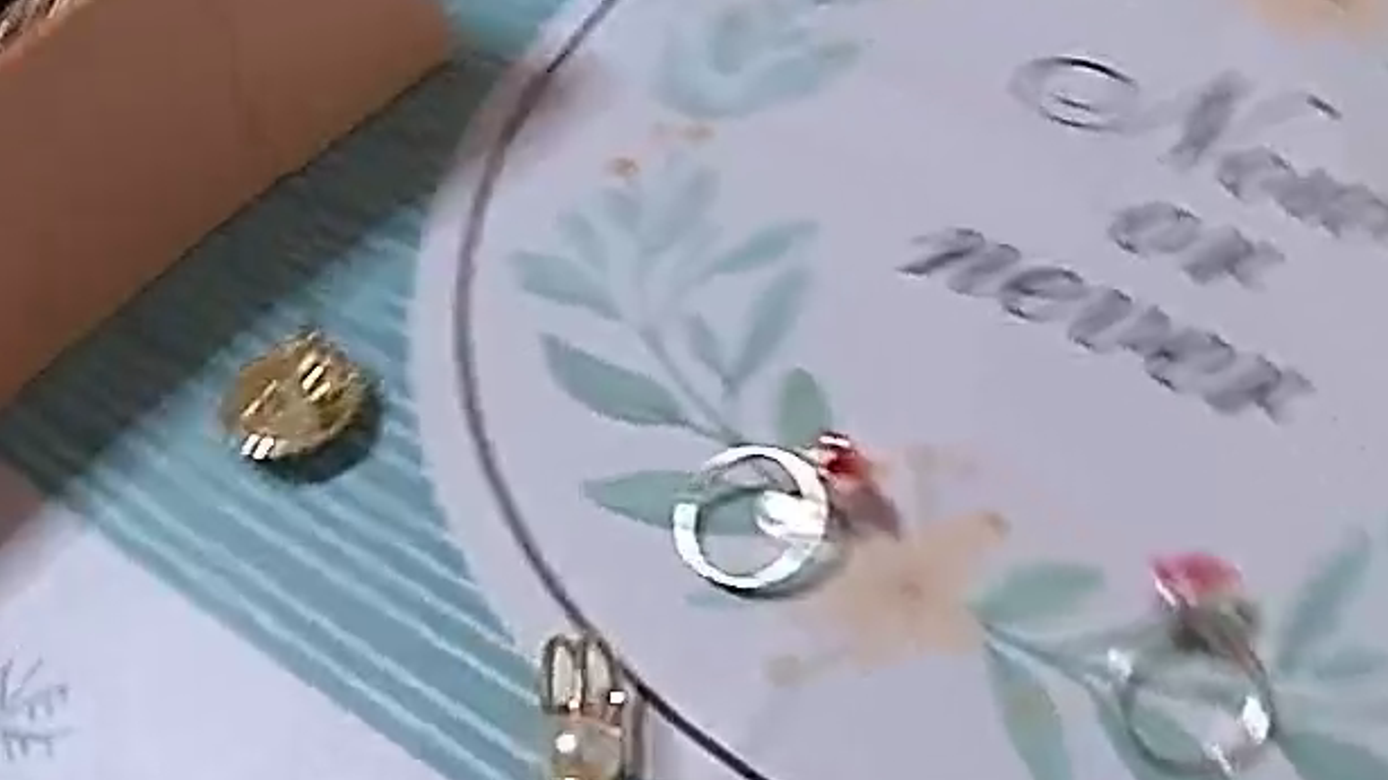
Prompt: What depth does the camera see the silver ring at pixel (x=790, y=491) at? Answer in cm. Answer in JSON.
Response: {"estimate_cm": 16.0}

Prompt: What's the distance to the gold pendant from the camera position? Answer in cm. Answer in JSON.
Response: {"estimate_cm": 17.7}

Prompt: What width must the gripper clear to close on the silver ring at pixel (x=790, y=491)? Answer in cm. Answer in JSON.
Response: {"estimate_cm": 1.8}

